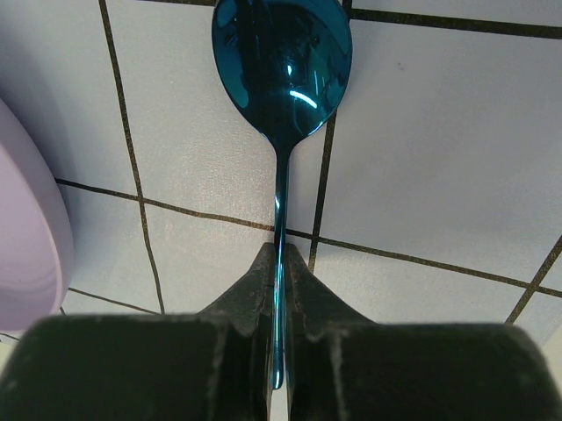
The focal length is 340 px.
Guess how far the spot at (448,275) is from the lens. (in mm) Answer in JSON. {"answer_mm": 134}
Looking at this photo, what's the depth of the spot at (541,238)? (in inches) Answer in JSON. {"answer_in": 4.6}
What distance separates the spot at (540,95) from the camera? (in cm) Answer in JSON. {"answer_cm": 9.5}
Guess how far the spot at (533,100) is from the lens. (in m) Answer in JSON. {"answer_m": 0.096}
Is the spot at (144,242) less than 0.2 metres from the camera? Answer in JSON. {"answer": true}
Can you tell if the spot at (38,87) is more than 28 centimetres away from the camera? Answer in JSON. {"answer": false}
